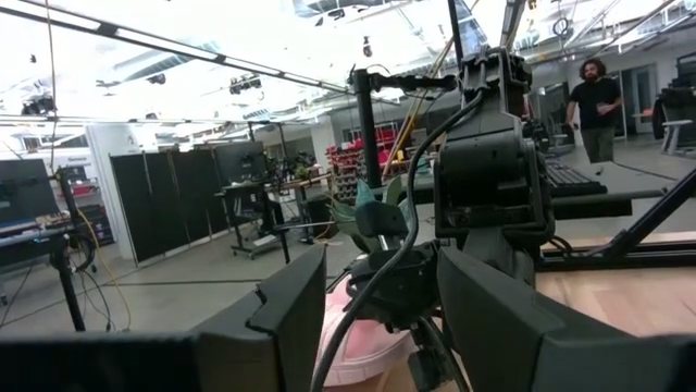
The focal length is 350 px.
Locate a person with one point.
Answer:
(597, 103)

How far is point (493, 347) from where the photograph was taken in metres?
0.07

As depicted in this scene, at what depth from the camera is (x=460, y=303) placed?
0.09m

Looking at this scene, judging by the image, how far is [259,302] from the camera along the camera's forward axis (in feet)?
0.23

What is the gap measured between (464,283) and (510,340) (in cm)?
1.9

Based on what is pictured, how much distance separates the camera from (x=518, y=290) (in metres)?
0.07

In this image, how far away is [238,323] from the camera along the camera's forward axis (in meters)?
0.06

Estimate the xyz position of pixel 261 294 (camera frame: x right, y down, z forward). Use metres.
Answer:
(-0.018, 0.019, 0.072)

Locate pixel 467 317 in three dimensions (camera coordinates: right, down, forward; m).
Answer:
(0.027, 0.028, 0.083)

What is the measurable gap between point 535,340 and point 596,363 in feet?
0.04

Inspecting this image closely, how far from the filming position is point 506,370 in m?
0.07

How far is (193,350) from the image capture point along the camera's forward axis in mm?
35

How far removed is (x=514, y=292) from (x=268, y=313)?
0.05 m

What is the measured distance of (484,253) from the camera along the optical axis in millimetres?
235
